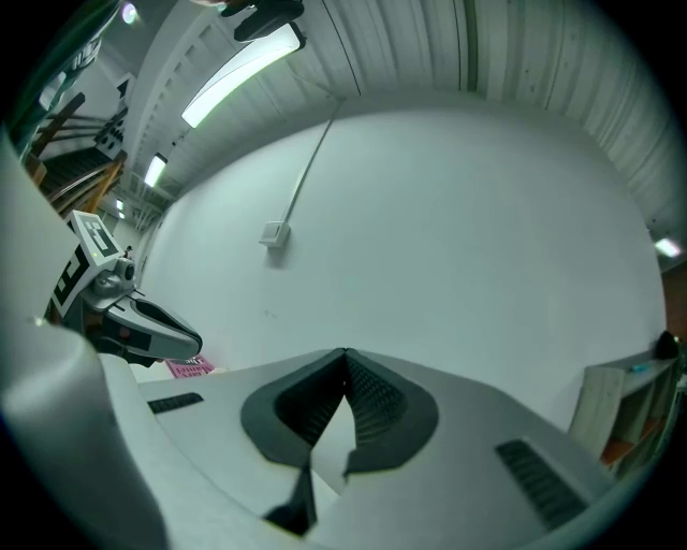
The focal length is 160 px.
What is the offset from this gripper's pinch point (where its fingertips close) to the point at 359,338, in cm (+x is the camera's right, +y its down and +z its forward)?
(4.1, 10.3, 25.2)

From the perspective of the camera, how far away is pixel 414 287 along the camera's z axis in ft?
1.160

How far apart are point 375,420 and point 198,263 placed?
3.663ft

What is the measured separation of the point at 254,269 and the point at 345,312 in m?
0.382

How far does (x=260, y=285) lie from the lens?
515 mm

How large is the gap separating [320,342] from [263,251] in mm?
388

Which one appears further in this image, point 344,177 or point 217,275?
point 217,275

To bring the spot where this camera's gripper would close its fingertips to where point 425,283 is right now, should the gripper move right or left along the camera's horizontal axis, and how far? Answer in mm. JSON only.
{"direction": "right", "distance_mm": 194}

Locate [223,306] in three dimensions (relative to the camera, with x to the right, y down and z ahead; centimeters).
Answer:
(-48.5, 14.1, 55.5)

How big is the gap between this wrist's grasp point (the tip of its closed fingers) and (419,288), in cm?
30.2

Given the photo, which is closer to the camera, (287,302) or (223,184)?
(287,302)

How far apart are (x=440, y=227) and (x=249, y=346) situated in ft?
2.189

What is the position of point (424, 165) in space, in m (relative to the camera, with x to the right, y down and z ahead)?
(0.266, -0.351, 0.450)

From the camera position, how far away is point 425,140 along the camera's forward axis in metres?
0.487

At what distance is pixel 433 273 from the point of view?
0.349m

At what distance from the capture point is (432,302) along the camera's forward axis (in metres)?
0.330

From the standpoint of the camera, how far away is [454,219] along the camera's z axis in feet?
1.204

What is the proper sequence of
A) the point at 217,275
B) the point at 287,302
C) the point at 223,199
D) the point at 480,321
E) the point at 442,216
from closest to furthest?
the point at 480,321
the point at 442,216
the point at 287,302
the point at 217,275
the point at 223,199

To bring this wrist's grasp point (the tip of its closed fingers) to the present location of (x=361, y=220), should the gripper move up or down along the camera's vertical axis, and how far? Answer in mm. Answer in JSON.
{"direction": "up", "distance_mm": 202}

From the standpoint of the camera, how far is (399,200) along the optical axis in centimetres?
43.9

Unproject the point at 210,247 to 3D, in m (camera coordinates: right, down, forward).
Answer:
(-0.741, -0.133, 0.744)

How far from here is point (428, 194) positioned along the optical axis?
0.413m

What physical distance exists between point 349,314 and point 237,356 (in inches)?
16.88

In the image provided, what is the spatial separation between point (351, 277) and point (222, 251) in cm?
67.2

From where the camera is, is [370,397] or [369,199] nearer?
[370,397]

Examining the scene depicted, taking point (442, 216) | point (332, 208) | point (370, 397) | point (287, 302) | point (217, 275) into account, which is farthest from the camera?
point (217, 275)

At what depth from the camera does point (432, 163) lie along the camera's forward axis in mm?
443
